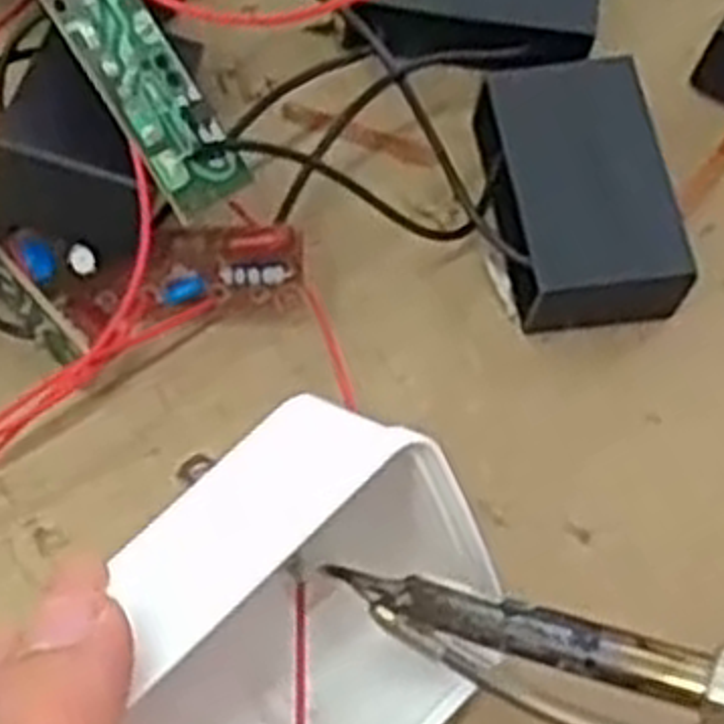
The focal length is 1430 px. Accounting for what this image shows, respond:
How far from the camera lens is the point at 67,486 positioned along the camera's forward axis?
0.246 meters

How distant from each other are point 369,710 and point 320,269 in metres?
0.085

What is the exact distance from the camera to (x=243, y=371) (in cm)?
26.0

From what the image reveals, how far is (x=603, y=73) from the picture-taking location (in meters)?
0.274

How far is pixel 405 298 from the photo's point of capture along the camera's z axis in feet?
0.885

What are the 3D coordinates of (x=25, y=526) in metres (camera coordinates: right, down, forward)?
(-0.058, 0.029, 0.243)

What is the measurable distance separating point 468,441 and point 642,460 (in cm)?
3.1

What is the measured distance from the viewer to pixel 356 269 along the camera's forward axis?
271 millimetres

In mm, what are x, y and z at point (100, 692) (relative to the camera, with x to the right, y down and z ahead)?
(-30, 38, 163)

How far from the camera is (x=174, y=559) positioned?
0.192 m

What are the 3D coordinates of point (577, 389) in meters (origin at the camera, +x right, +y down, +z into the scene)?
(0.039, 0.005, 0.267)

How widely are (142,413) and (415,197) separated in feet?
0.223

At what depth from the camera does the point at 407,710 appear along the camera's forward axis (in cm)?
22.8

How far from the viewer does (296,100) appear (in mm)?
284

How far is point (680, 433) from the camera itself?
0.871 feet
